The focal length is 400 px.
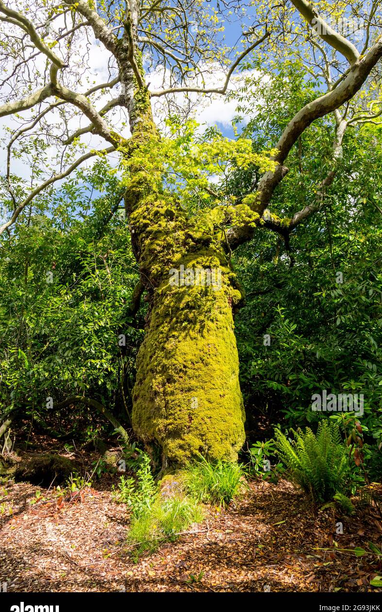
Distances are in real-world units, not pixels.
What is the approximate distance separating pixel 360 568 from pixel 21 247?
679cm

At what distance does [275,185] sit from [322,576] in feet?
16.3

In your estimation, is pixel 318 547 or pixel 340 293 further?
pixel 340 293

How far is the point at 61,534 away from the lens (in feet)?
13.3

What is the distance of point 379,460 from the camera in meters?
4.31

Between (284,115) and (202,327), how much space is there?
5010mm

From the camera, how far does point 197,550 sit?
3386mm

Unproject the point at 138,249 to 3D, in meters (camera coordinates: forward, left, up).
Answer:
(5.92, 0.79, 0.85)

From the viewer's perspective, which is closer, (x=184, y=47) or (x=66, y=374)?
(x=66, y=374)

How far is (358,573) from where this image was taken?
2852mm

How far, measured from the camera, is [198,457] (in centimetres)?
437

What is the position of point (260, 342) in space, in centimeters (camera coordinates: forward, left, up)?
(599, -105, -54)

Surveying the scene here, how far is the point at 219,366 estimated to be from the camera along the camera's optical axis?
4723mm

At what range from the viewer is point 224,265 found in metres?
5.47

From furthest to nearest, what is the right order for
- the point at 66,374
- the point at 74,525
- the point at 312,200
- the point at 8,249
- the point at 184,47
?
the point at 184,47 → the point at 8,249 → the point at 312,200 → the point at 66,374 → the point at 74,525

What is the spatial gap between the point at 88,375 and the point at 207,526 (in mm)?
2836

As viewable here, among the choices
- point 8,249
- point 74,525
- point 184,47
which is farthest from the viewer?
point 184,47

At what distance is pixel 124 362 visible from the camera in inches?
243

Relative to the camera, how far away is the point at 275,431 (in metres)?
4.54

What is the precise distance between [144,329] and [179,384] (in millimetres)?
1550

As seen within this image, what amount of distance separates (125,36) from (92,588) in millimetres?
8152

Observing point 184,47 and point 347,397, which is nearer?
point 347,397

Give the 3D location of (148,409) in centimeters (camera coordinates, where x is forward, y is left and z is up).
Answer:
(483, 52, -126)
